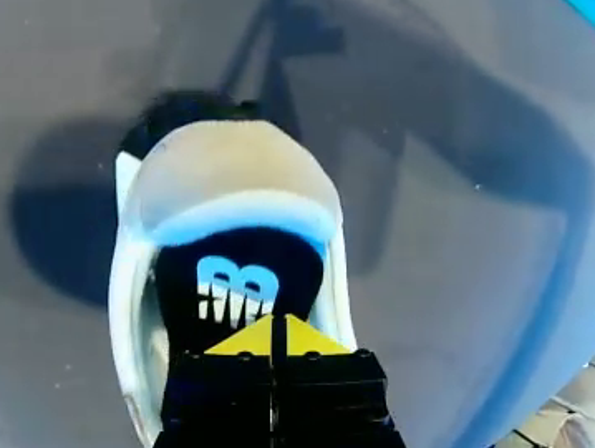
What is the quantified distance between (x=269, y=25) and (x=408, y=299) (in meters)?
0.211

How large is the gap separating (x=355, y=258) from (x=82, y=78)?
0.642ft

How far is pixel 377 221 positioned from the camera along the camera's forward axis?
0.226 meters

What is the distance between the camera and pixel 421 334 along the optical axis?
26.6 centimetres

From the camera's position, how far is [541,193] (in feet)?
0.993

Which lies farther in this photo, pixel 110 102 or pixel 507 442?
pixel 507 442

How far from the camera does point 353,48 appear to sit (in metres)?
0.197

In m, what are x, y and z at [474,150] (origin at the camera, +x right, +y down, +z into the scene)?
(0.143, -0.056, 0.251)

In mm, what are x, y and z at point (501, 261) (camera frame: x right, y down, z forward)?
(194, 40, 292)

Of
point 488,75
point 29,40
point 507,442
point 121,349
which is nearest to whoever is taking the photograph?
point 121,349

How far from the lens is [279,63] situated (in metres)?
0.183

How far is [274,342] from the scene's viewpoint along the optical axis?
0.305 ft

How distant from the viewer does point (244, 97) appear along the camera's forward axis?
180 millimetres

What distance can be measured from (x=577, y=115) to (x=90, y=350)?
54.3cm

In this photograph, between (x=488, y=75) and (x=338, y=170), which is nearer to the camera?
(x=338, y=170)

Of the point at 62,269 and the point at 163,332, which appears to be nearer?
the point at 163,332

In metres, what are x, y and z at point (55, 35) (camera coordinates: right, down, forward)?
(-0.130, -0.098, 0.134)

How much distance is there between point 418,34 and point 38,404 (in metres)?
0.372

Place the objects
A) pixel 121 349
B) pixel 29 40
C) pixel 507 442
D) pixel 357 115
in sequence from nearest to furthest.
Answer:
pixel 121 349 → pixel 29 40 → pixel 357 115 → pixel 507 442

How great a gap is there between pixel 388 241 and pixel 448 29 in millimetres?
170

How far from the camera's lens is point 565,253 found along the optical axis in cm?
35.5

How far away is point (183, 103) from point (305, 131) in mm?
72

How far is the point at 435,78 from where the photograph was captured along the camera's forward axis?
22.4cm
